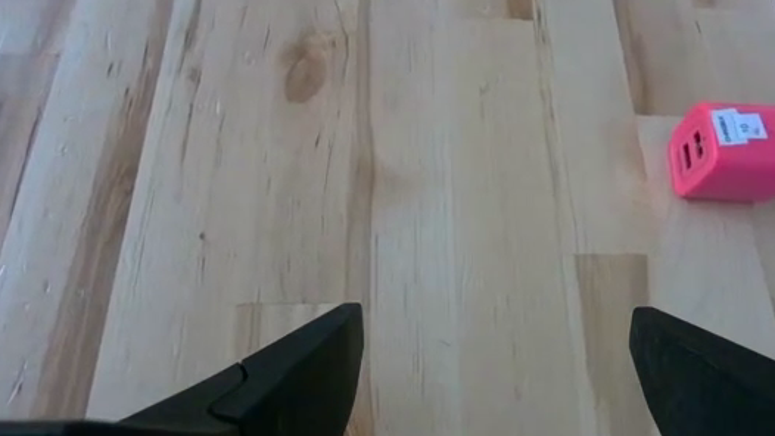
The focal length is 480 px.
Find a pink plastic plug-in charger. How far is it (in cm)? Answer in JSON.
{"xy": [737, 150], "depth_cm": 18.5}
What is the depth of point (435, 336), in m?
0.185
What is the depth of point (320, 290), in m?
0.188
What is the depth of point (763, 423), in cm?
6.7
